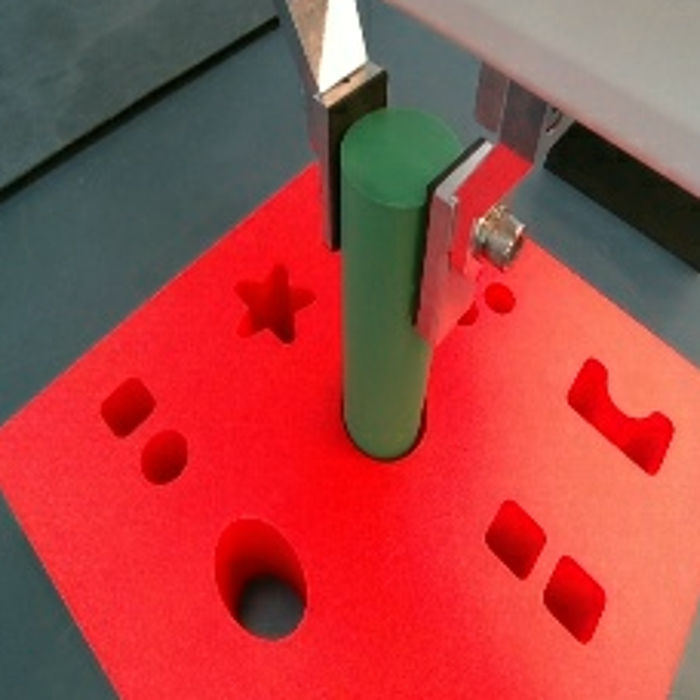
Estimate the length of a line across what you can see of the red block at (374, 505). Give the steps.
Physical size ≈ 25.2 cm
Opposite edges: (44, 396), (693, 612)
Size in pixels = √((693 - 44)² + (612 - 396)²) = 684 px
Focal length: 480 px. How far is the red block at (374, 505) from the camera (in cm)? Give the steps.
Distance from the camera = focal length × physical size / size in pixels = 480 × 25.2 / 684 = 17.7 cm
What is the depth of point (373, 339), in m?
0.147
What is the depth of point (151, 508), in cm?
17.5
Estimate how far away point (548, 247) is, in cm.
31.8
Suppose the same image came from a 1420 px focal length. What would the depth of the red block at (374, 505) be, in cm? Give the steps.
Distance from the camera = focal length × physical size / size in pixels = 1420 × 25.2 / 684 = 52.3 cm
